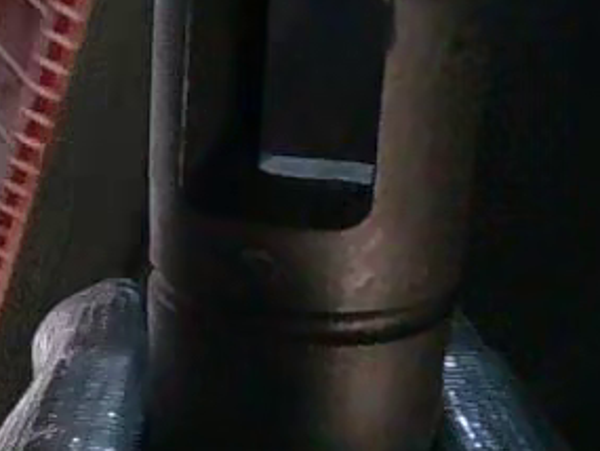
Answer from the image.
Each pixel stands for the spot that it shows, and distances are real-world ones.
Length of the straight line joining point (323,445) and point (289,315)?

1.0 centimetres.

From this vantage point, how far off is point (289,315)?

6.0 centimetres.

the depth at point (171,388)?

6.4 centimetres.

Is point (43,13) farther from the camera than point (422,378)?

Yes.

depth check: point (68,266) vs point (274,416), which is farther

Point (68,266).

